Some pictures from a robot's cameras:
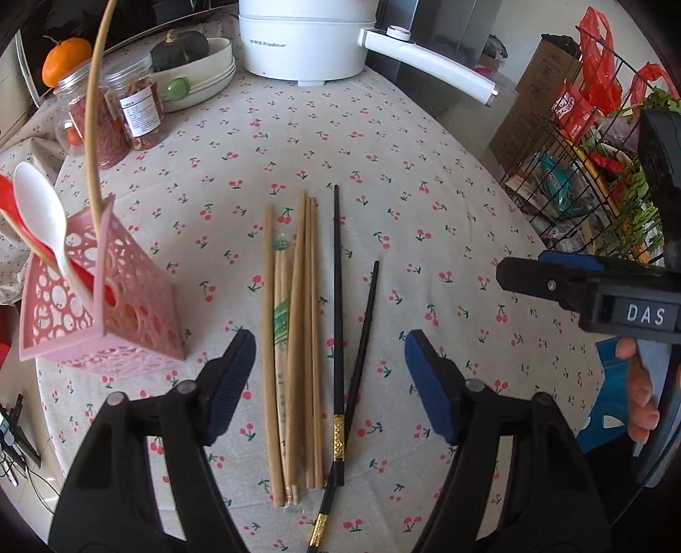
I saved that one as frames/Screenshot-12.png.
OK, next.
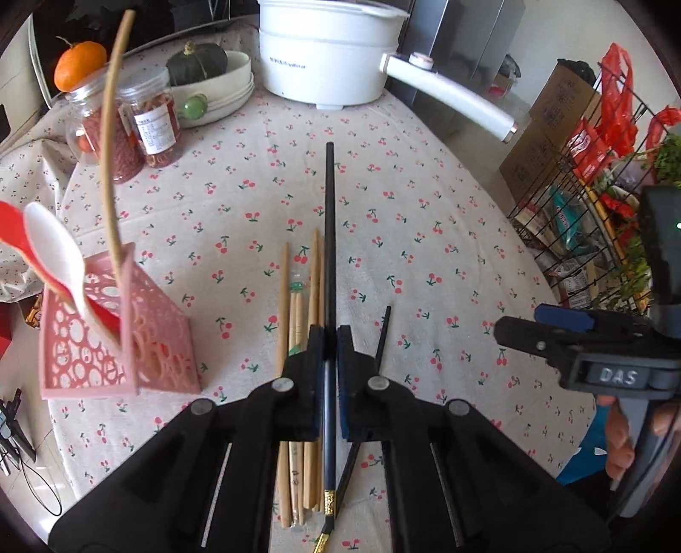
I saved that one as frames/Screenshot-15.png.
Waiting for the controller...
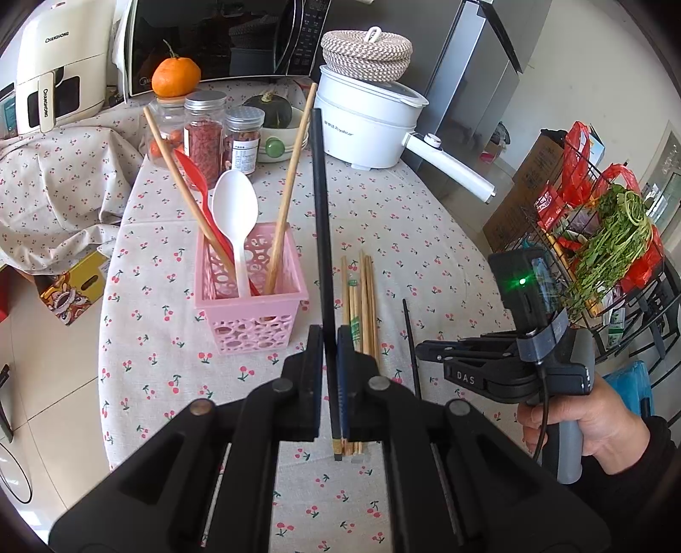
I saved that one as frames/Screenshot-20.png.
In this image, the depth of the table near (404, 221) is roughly 17.2in.
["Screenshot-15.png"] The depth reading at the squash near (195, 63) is 9.2in.
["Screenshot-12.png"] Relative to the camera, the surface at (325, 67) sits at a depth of 12.1in.
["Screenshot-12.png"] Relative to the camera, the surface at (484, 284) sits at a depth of 8.4in.
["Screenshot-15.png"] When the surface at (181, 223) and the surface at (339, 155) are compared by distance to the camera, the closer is the surface at (181, 223).
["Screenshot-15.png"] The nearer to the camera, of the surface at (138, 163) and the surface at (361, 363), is the surface at (361, 363).
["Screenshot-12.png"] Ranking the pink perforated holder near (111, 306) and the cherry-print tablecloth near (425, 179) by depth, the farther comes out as the cherry-print tablecloth.
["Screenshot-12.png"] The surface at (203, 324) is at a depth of 6.8in.
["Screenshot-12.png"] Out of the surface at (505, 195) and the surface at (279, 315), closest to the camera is the surface at (279, 315).
